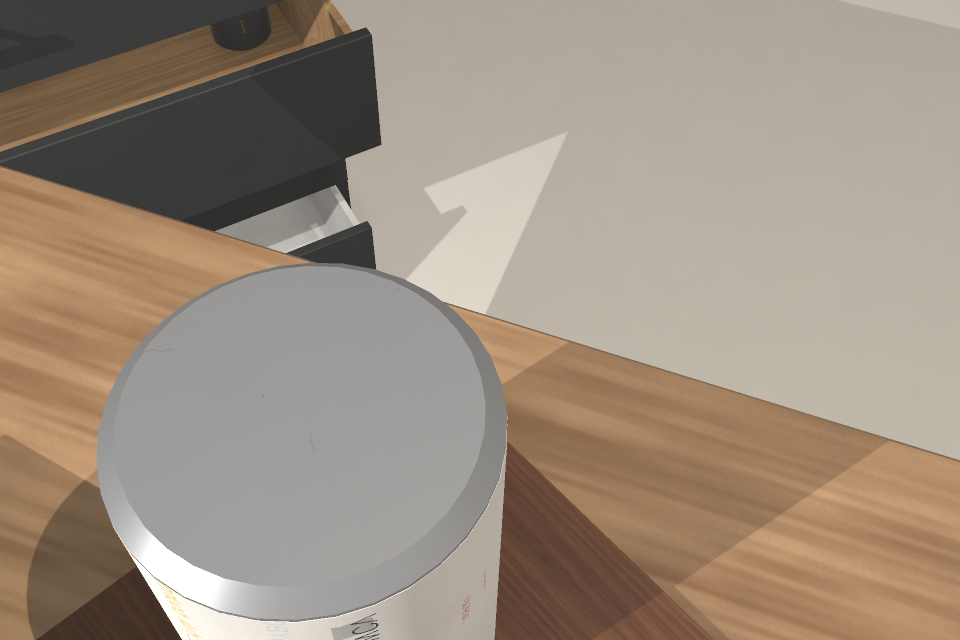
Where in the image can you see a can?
(311, 461)

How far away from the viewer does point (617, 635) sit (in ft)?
0.94

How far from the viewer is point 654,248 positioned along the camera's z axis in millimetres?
1443

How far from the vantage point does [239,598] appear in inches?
7.04

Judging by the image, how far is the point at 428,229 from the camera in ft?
4.78

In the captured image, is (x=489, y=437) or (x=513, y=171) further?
(x=513, y=171)

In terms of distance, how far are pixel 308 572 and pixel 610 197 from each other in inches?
53.02

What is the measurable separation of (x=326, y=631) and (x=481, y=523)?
32mm

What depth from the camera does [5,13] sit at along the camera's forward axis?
846 mm

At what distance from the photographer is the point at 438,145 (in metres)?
1.55

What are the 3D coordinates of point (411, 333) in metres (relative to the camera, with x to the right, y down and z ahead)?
(-0.013, 0.003, 0.207)

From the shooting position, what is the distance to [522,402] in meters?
0.33

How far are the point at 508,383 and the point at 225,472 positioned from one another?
153mm

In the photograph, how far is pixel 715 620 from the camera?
0.955 ft

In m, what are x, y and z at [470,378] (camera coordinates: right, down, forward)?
(-0.002, 0.011, 0.201)

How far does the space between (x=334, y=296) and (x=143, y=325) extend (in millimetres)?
153

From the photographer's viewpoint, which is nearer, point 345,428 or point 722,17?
point 345,428

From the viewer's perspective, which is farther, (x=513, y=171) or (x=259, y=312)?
(x=513, y=171)
